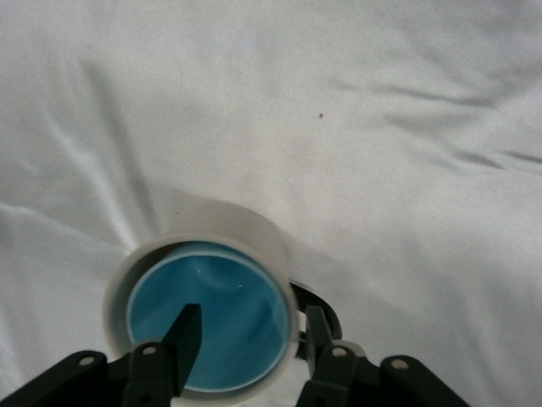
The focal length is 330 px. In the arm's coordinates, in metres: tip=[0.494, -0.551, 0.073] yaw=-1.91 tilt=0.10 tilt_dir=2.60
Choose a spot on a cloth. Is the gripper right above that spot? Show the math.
Cloth: at (375, 125)
Spot straight below the gripper: (257, 301)
Gap right in the image ≈ 0.078 m
Gap up in the image ≈ 0.104 m
Image right, in the arm's axes = (cos(yaw), sin(yaw)) = (cos(-1.91), sin(-1.91)) = (-0.333, -0.943)
Image up, in the arm's axes = (-sin(yaw), cos(yaw)) = (0.943, -0.333)
Move = gap right × image right + gap up × image up = 0.078 × (-0.333, -0.943) + 0.104 × (0.943, -0.333) = (0.072, -0.108) m
Goal = tip + move = (0.494, -0.551) + (0.072, -0.108) = (0.566, -0.659) m
Distance to move = √(0.072² + (-0.108)²) = 0.130 m
Lined up (within 0.02 m)? 0.130 ≥ 0.02, so no
